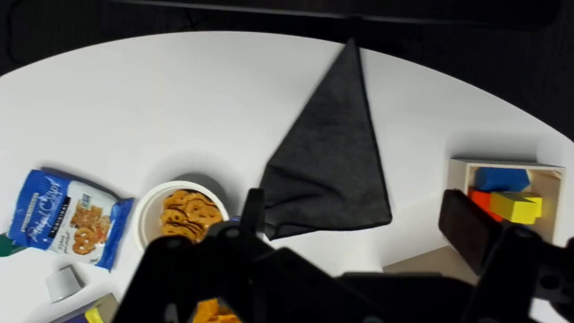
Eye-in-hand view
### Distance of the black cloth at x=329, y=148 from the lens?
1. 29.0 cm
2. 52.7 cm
2

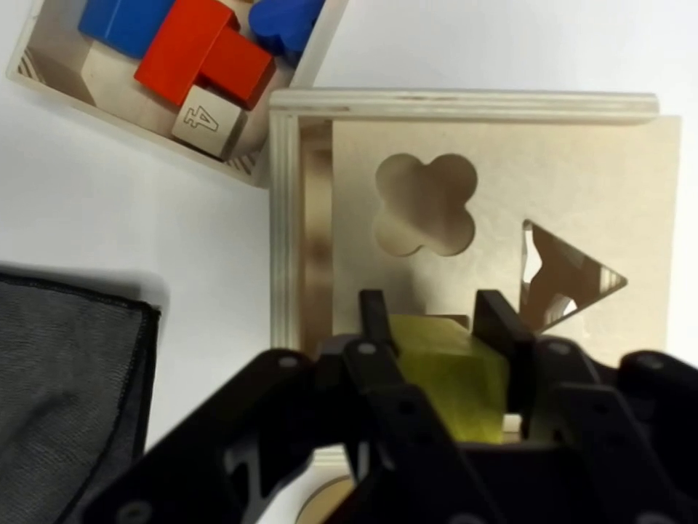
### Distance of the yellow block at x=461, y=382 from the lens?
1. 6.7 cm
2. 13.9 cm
2

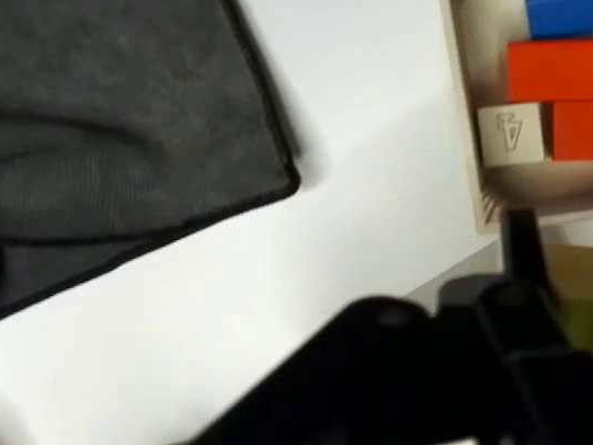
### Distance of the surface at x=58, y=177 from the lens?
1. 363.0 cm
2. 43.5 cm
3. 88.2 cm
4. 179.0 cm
2

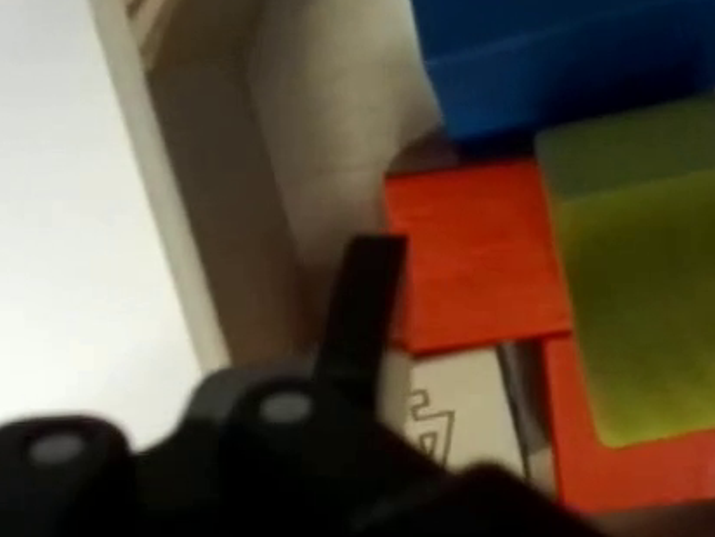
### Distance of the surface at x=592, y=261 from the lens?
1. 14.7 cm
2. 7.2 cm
1

